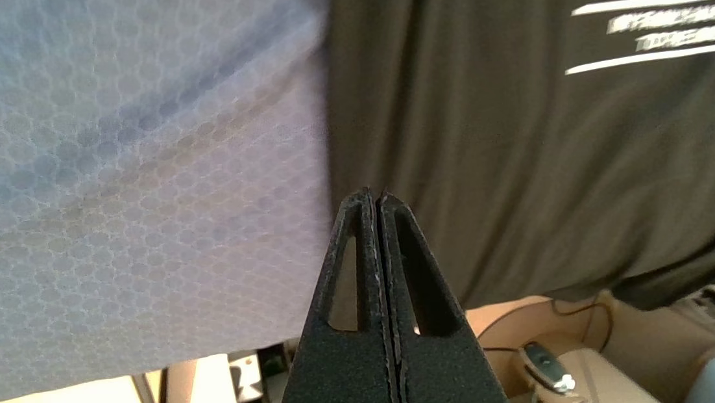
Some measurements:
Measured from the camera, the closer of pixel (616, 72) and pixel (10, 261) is pixel (10, 261).
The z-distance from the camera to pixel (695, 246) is 36 cm.
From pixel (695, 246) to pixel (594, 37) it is 24 cm.
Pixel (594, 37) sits 22 cm from the camera.
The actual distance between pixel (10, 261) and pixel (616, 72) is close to 30 cm.
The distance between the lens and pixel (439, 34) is 18 cm.
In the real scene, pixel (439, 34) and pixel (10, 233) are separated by 18 cm, point to point.
